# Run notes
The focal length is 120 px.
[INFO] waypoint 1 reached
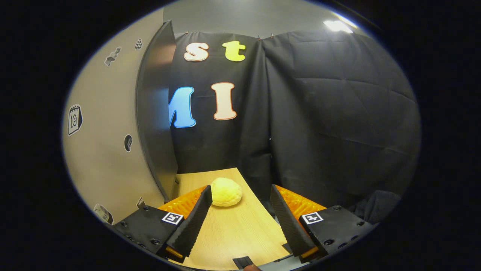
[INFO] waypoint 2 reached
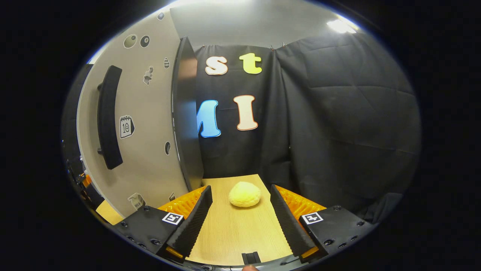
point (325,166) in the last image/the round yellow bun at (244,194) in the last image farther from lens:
Point (325,166) in the last image.
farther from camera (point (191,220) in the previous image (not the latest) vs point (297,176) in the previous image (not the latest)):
Point (297,176) in the previous image (not the latest).
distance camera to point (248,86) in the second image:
0.894m.
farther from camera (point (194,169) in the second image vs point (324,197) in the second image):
Point (324,197) in the second image.
